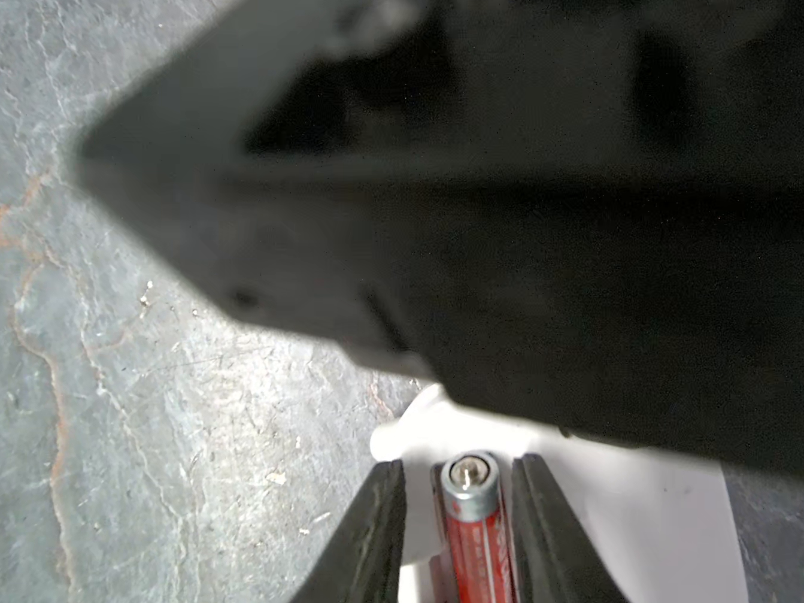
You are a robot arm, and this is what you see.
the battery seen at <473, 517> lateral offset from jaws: right 3 millimeters
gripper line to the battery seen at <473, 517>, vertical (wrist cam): down 4 millimeters
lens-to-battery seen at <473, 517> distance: 94 millimeters
